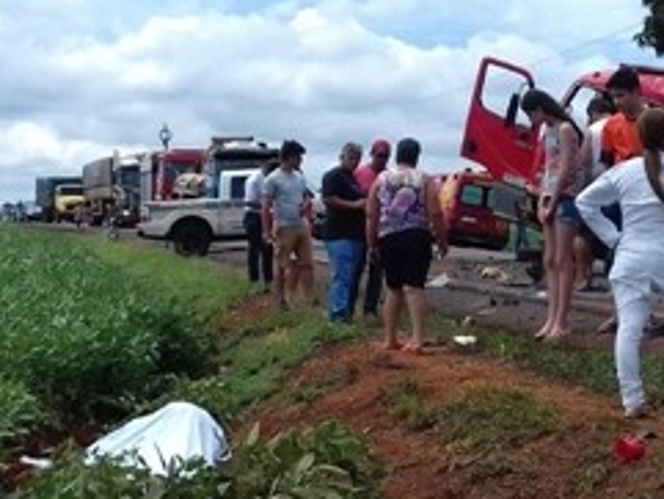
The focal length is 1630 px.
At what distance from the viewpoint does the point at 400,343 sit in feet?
34.1

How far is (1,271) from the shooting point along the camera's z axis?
22.4m

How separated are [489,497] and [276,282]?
949 cm

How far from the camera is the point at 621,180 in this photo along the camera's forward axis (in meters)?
7.61

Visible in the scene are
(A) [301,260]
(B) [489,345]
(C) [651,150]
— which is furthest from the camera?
(A) [301,260]

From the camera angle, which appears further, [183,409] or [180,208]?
[180,208]

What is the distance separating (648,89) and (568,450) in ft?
36.0

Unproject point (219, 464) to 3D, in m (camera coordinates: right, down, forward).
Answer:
(-0.42, 0.80, 6.06)

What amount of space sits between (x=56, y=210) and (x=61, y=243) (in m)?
36.2

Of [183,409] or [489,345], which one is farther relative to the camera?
[489,345]

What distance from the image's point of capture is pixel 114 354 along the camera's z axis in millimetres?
11653

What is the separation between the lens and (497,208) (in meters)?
26.3

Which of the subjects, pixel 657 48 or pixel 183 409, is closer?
pixel 183 409

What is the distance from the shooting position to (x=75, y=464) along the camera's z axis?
6099 millimetres

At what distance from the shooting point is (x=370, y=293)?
13.3 m

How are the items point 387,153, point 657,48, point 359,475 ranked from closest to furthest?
point 359,475 < point 387,153 < point 657,48

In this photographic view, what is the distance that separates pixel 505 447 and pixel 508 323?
538 centimetres

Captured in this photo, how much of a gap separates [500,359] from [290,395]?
1309 mm

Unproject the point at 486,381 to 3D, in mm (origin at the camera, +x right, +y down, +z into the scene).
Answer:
(765, 656, 8073)

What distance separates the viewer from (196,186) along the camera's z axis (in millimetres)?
40636

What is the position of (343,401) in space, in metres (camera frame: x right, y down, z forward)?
(0.06, 0.82, 8.84)

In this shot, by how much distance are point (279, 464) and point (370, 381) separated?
2.88 metres

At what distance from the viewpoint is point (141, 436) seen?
289 inches
